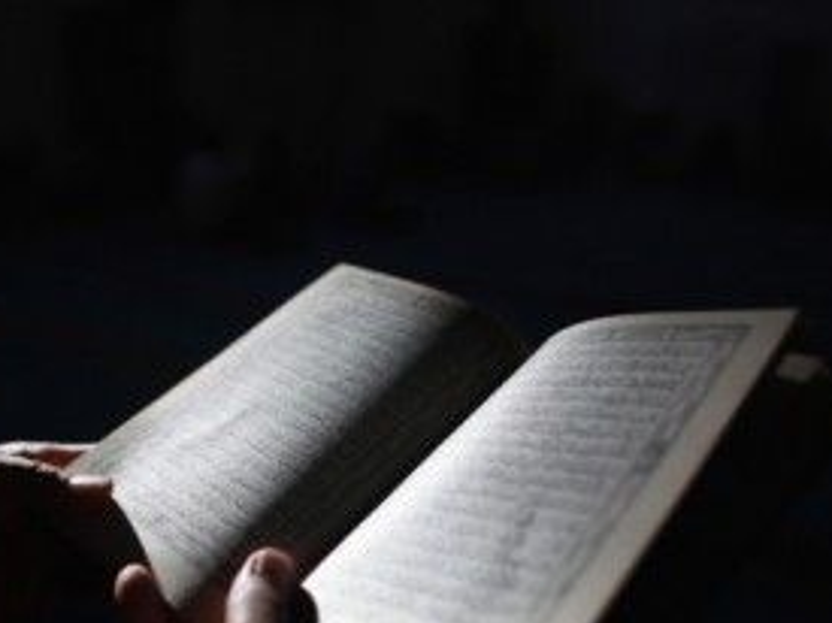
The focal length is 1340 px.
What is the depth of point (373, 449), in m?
0.524
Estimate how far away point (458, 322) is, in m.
0.559
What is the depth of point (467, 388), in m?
0.546
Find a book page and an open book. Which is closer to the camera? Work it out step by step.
Book page: at (527, 524), depth: about 42.5 cm
Open book: at (434, 485), depth: about 48.0 cm
Depths: 42.5 < 48.0
Closer: book page
